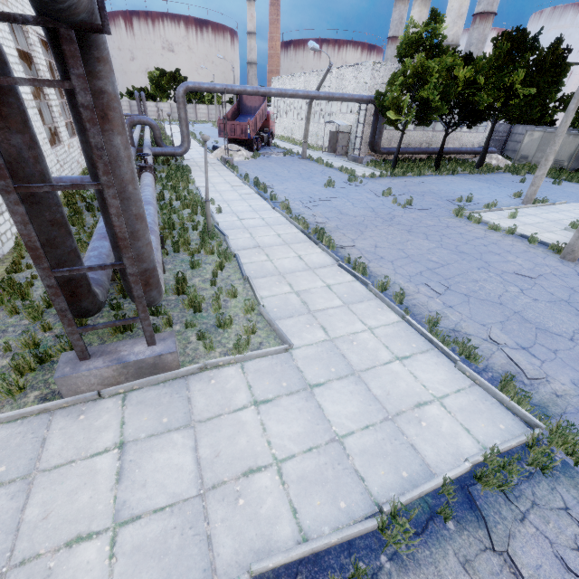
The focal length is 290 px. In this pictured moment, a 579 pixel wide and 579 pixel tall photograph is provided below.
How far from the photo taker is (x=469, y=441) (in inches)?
175

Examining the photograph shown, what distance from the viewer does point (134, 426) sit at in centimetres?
440

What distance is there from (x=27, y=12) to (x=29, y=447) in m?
21.3

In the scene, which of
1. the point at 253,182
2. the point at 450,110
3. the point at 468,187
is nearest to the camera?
the point at 253,182

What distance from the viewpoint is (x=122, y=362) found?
4688 millimetres

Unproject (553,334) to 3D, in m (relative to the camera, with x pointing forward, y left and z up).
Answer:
(6.80, -6.19, -1.05)

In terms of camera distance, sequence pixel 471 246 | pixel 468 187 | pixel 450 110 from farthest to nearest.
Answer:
pixel 450 110 → pixel 468 187 → pixel 471 246

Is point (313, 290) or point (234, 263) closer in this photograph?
point (313, 290)

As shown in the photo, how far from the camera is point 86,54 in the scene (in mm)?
3146

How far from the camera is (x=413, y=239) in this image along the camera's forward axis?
1152 cm

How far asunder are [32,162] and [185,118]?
66.3 ft

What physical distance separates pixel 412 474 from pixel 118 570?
366cm

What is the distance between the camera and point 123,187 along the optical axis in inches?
156

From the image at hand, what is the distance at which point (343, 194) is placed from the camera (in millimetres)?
17000

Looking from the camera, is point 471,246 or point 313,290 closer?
point 313,290

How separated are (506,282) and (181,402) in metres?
9.54

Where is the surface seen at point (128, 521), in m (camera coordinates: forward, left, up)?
(3.41, 1.90, -2.74)

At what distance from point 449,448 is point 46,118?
76.3 feet

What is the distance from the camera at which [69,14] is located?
8.54 feet

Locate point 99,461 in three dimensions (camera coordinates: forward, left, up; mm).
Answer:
(3955, 2602, -2355)

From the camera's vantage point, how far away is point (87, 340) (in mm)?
5902

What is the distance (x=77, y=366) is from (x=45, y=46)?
78.3 feet

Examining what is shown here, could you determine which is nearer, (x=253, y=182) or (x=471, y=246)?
(x=471, y=246)
